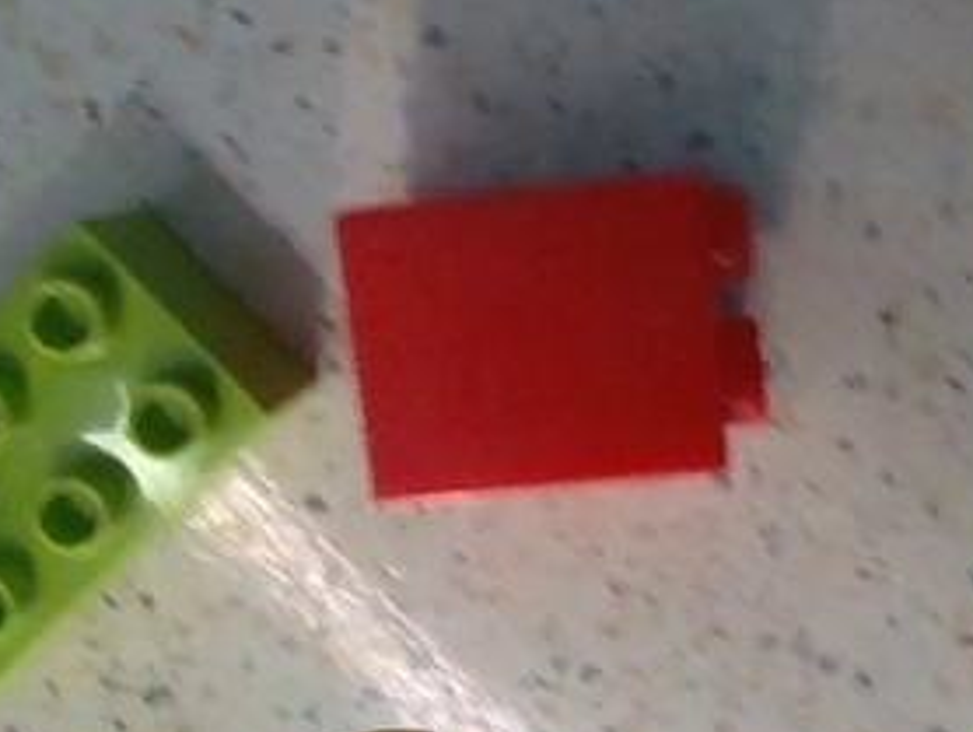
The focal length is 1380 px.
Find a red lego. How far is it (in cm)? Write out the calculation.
Location: (547, 330)
Edge pixels: (540, 185), (573, 485)
Size in pixels = sqrt((573 - 540)**2 + (485 - 185)**2) = 302 px
Real size ~ 3.1 cm
Distance = focal length * real size / size in pixels = 1380 * 3.1 / 302 = 14.2 cm
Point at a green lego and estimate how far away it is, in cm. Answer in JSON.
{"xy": [5, 471], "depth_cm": 15.8}
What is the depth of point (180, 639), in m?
0.181
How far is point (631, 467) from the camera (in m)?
0.143
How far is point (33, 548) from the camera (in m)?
0.159
